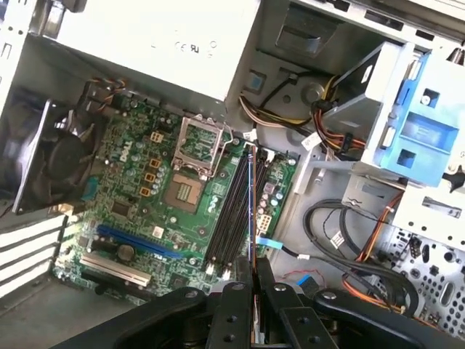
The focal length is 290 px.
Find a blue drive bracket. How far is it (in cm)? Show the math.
Position in the image: (422, 129)
Endpoints: (404, 176), (448, 62)
Apparent size = sqrt((448 - 404)^2 + (176 - 62)^2) = 122 px
True size ≈ 8.1 cm
Depth = focal length * true size / apparent size = 290 * 8.1 / 122 = 19.3 cm
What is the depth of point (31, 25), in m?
0.19
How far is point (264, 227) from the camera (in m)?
0.34
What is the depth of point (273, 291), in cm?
11.5
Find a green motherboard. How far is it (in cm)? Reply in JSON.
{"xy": [155, 201], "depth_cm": 35.6}
